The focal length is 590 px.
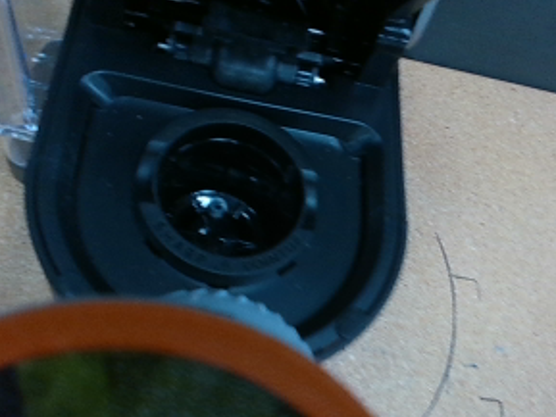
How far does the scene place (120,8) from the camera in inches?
7.60

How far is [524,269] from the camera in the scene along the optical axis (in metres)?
0.526

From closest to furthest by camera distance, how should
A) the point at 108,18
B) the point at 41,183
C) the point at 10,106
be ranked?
the point at 41,183 → the point at 108,18 → the point at 10,106

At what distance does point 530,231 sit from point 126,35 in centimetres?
45.5

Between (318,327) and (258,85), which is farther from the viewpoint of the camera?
(258,85)

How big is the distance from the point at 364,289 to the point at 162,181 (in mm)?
73

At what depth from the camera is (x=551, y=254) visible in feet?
1.771

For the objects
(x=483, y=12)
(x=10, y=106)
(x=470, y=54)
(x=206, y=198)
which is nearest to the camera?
(x=206, y=198)

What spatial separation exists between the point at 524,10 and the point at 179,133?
0.437 metres

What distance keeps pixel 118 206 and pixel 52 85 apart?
0.043 m

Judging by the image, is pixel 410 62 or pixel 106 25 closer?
pixel 106 25

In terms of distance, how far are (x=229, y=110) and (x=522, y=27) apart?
17.21 inches

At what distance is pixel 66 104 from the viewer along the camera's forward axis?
0.605 ft

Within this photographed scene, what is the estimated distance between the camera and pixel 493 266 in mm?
520

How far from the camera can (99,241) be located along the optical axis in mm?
177

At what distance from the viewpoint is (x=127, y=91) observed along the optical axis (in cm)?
19.8

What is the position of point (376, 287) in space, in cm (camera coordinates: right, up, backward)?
(3.0, -2.4, -18.3)

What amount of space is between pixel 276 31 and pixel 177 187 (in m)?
0.066

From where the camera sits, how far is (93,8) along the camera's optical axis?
0.193 m

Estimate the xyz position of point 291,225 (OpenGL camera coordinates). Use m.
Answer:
(0.004, -0.006, -0.196)

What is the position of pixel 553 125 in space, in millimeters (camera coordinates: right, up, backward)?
(286, 86, -610)

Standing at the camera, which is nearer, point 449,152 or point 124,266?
point 124,266

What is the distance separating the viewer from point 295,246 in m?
0.186
